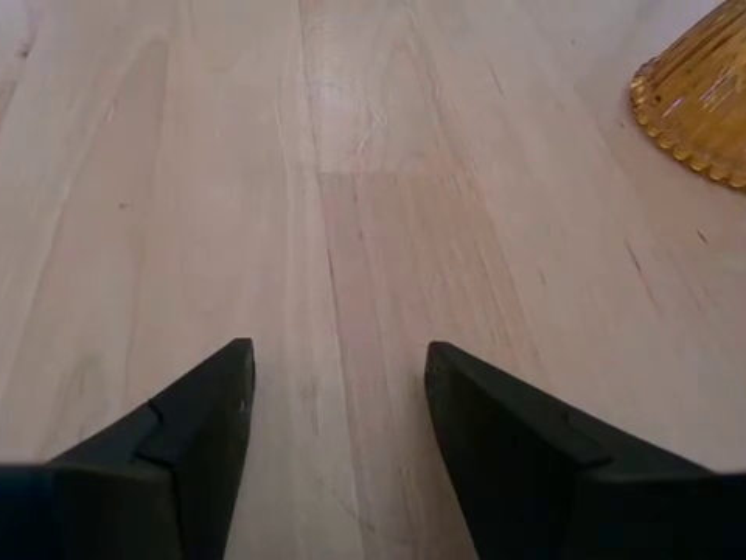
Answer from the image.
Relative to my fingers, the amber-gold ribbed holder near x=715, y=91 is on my right.
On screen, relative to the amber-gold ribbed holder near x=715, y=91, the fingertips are lower.
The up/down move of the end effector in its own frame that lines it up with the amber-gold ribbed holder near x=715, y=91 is 56 millimetres up.
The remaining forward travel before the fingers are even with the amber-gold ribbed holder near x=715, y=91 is 66 millimetres.
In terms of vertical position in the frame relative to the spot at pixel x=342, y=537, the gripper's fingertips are further up.
